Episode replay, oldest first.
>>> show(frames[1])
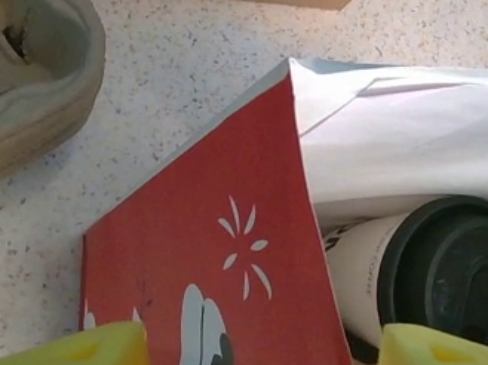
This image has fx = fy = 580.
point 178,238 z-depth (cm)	15
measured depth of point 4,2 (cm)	28
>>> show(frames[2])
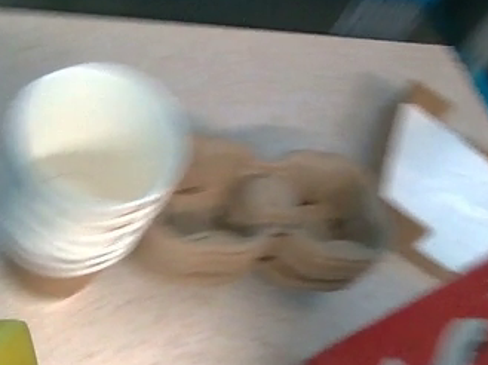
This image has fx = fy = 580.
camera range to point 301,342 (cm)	50
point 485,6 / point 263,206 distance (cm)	58
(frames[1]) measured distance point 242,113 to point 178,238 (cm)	5
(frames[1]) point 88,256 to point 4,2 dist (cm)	13
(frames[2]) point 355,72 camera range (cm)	74
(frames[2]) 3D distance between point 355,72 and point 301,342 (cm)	38
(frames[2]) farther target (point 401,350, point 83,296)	point 83,296
